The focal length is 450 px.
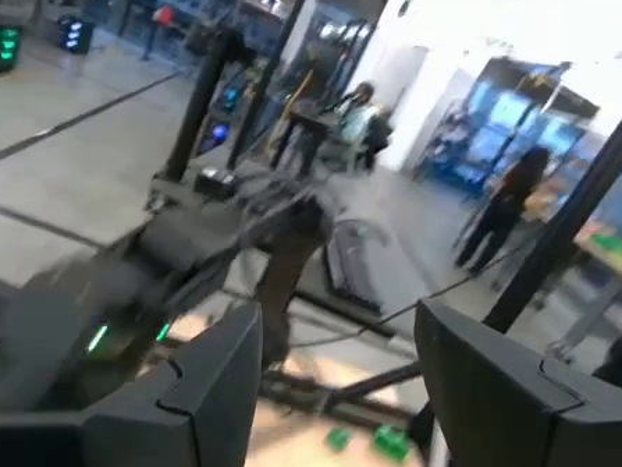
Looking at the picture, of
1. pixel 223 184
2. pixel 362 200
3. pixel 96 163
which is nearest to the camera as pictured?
pixel 223 184

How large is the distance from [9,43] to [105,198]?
91.55 inches

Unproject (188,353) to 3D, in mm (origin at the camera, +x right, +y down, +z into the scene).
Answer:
(-21, 21, 76)

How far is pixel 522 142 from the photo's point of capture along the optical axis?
539.4cm

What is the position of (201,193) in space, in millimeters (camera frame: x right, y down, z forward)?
(-280, -103, 1139)

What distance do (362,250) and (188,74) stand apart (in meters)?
5.63

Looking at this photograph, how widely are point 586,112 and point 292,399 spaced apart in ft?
17.77

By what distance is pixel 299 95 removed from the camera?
3.55 m

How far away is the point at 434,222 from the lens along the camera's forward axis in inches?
215.84

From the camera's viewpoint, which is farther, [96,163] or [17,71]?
[17,71]

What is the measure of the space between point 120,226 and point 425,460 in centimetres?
240.3

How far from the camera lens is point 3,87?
3863 millimetres

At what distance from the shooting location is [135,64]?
20.410 feet

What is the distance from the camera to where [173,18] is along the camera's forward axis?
570.6 centimetres

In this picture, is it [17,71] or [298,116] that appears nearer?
[298,116]

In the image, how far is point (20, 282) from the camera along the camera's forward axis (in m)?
1.97

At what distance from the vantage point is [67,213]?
260.9 cm

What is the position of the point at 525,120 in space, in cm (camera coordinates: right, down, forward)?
(249.0, -131.2, 532.3)

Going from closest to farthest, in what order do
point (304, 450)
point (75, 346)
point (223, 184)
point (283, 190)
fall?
point (75, 346)
point (283, 190)
point (304, 450)
point (223, 184)

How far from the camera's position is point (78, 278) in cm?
28.1

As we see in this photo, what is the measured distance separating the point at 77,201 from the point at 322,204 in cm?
269.0

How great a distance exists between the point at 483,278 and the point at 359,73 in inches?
110.75
